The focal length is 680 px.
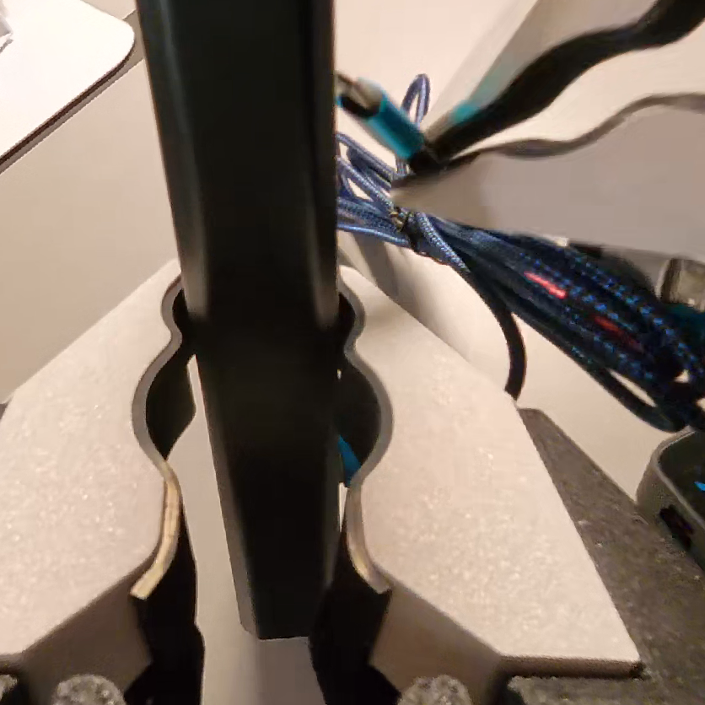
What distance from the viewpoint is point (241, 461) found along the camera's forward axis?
0.123 metres

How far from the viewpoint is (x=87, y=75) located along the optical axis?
13.75 inches

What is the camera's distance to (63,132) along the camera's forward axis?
332mm

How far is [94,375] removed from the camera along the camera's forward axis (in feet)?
0.312

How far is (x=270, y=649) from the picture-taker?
183 mm

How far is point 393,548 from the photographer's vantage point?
0.248 ft

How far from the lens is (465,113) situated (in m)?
0.118

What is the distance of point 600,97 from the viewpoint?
0.265 m

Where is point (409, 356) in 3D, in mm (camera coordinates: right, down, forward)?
(7, 0, 106)

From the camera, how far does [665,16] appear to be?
0.326ft
